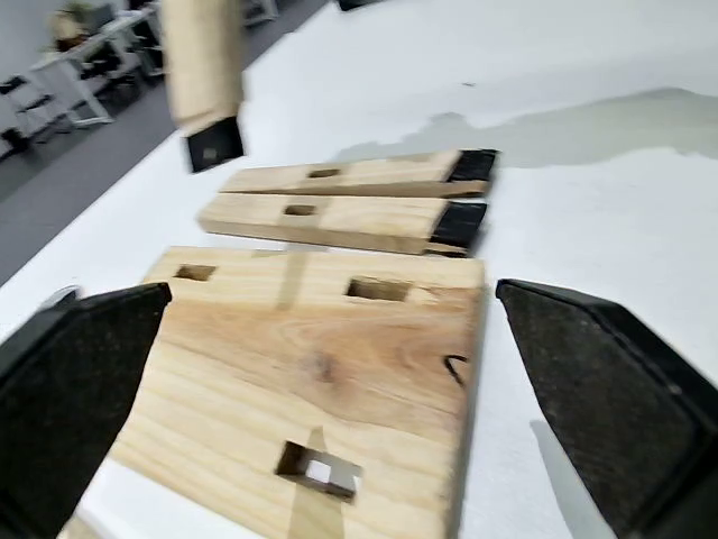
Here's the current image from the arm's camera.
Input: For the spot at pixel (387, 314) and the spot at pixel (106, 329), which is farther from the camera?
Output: spot at pixel (387, 314)
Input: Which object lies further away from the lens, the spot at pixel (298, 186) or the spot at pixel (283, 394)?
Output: spot at pixel (298, 186)
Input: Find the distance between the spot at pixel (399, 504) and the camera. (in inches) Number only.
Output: 4.7
